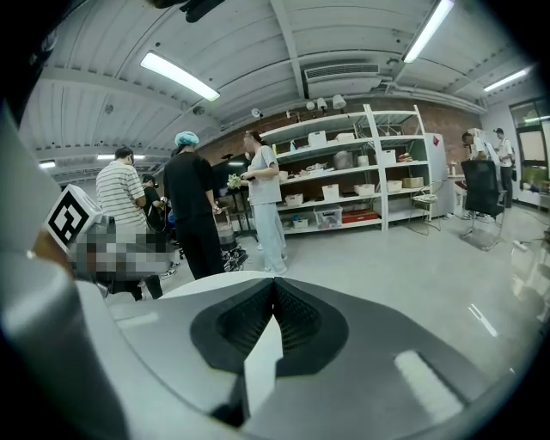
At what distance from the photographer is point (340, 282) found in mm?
1059

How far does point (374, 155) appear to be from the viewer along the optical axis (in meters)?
1.965

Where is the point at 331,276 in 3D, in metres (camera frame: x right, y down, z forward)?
(0.557, 0.627, 1.169)

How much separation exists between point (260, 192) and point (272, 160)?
1.172ft

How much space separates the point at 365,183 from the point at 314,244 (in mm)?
1544

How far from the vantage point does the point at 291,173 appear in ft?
8.216

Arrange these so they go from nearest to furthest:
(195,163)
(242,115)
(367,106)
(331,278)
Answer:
(195,163) → (331,278) → (367,106) → (242,115)

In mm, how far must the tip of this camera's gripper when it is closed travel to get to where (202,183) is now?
1014

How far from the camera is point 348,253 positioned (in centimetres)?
145.9

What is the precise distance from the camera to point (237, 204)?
276.6 cm

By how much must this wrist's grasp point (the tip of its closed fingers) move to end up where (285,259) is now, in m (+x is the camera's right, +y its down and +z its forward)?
(0.142, 0.557, 1.543)

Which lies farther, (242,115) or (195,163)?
(242,115)

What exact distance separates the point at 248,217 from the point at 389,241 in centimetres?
267.8

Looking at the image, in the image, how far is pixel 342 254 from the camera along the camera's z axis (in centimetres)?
146.5

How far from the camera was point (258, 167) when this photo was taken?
131.7 cm

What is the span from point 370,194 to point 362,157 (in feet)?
2.001

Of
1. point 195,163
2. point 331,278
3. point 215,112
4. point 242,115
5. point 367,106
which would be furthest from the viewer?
point 242,115

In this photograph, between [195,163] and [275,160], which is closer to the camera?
[195,163]

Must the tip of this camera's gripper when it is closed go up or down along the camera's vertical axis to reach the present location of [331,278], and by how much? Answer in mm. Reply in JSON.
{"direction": "down", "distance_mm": 587}

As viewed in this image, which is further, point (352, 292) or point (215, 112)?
point (215, 112)

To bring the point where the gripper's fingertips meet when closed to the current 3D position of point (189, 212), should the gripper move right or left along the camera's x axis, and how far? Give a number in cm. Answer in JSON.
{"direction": "left", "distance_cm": 62.2}

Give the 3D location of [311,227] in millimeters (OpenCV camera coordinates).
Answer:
(592, 226, 2089)

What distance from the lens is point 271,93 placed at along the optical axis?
2025 mm

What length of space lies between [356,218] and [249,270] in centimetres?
175.6

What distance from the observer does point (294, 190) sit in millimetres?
2538

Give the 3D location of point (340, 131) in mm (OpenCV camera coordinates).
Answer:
(1230, -1555, 2066)

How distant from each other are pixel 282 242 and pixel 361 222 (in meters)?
1.278
